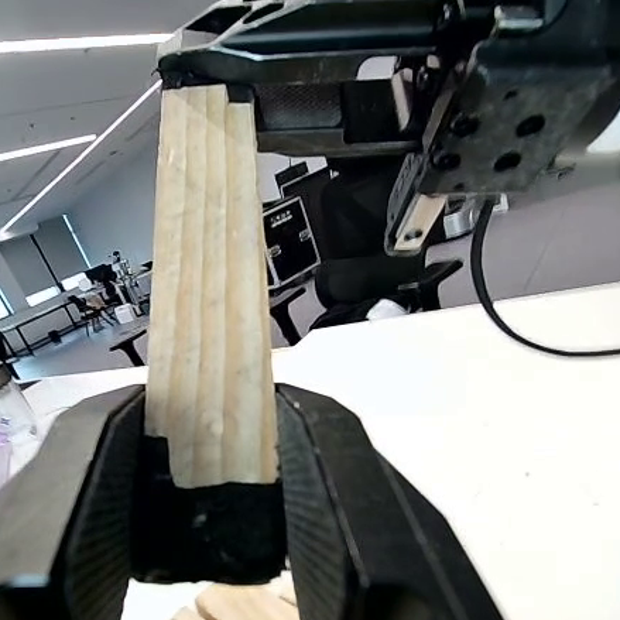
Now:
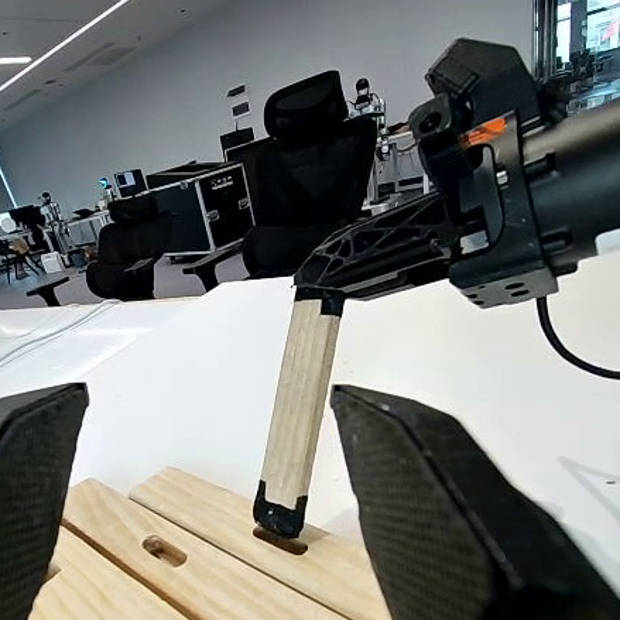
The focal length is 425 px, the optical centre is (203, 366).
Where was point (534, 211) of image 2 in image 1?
moved
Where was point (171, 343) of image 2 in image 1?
hidden
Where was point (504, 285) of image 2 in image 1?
moved
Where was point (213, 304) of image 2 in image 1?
[306, 355]
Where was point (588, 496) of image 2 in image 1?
out of view
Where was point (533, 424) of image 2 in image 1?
out of view
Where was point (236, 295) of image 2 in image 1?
[329, 344]
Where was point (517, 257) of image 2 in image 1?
moved
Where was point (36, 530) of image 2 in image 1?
on the gripper
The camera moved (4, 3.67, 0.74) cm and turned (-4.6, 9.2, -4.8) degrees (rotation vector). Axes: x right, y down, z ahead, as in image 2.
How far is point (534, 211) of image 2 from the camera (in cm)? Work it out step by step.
In image 1: it moved, so can't triangulate
Depth ≈ 14.4 cm
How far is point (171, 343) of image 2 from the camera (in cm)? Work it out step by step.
In image 1: hidden, so can't triangulate
Depth ≈ 57.0 cm
